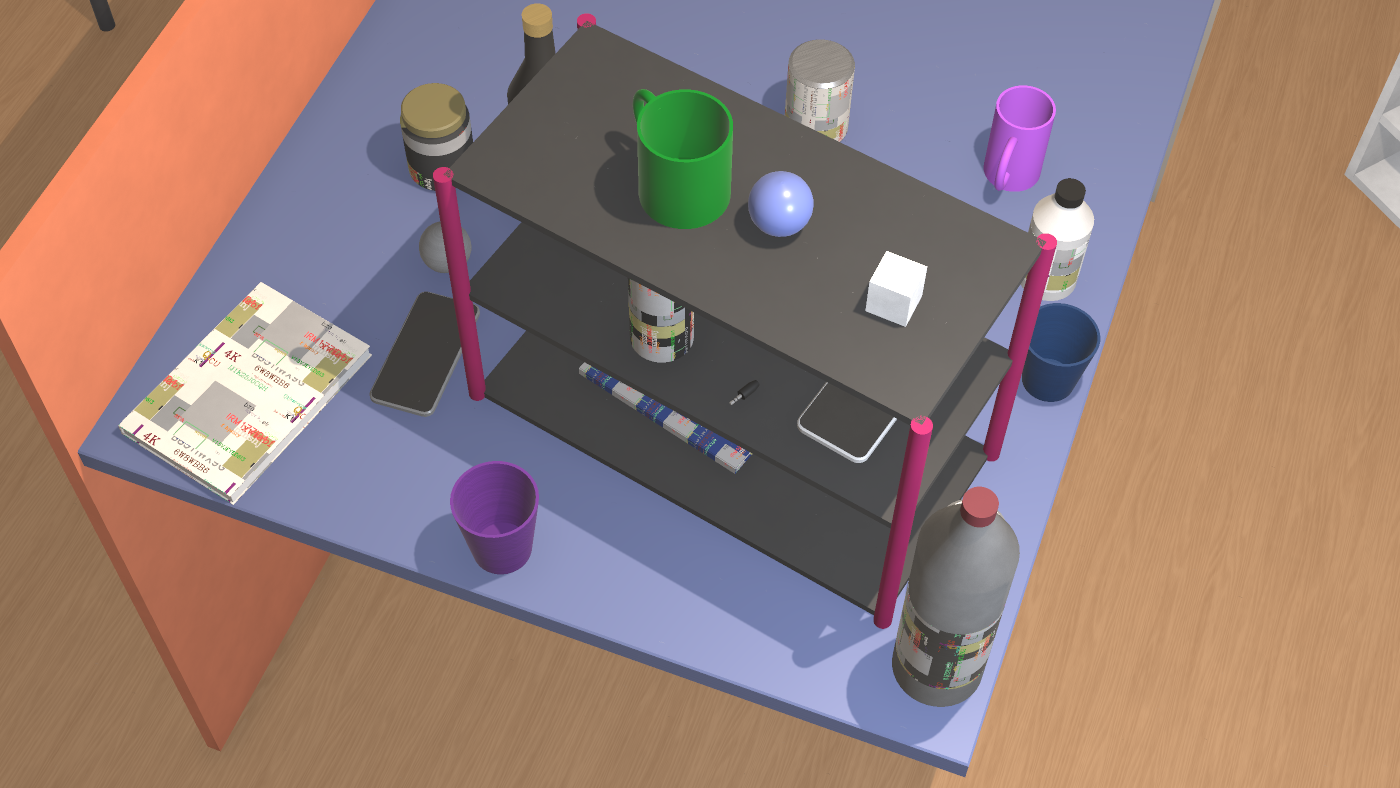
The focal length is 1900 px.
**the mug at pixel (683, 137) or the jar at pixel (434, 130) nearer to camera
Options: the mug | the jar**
the mug

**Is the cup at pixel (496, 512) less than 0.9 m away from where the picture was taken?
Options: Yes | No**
No

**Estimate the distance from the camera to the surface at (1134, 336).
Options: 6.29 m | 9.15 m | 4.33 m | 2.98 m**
2.98 m

